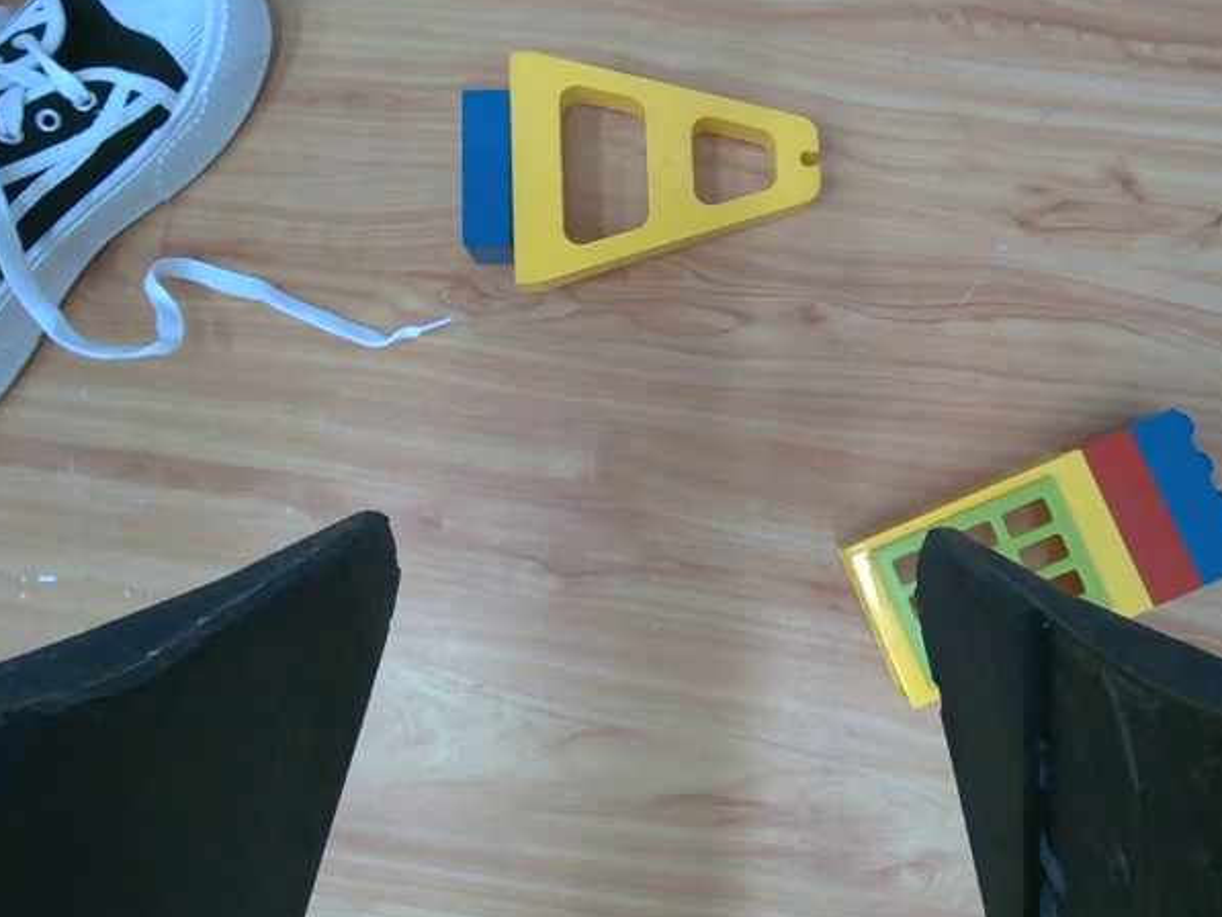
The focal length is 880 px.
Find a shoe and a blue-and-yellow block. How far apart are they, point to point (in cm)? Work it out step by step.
Shoe: pixel (5, 166), depth ≈ 32.9 cm
Blue-and-yellow block: pixel (488, 209), depth ≈ 35.0 cm
Gap across the image ≈ 17.9 cm
Depth gap = 35.0 - 32.9 = 2.1 cm
Straight-line distance = √(gap across the image² + depth gap²) = √(17.9² + 2.1²) = 18.0 cm
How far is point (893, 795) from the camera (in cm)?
35.3
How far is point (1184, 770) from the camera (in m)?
0.067
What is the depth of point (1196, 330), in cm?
35.7
